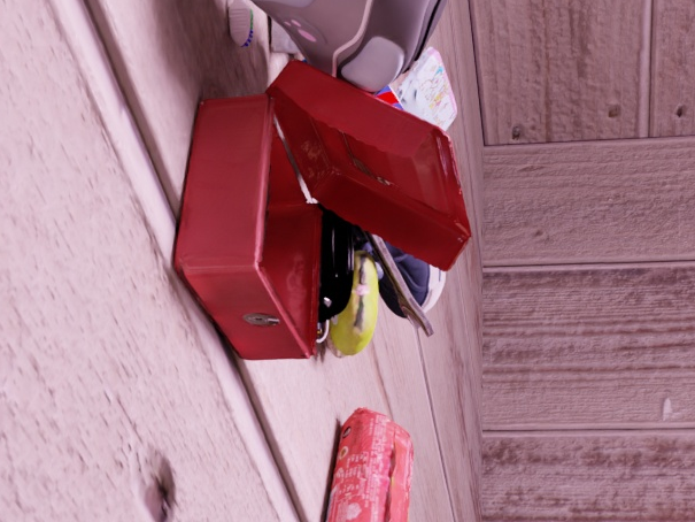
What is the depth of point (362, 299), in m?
0.930
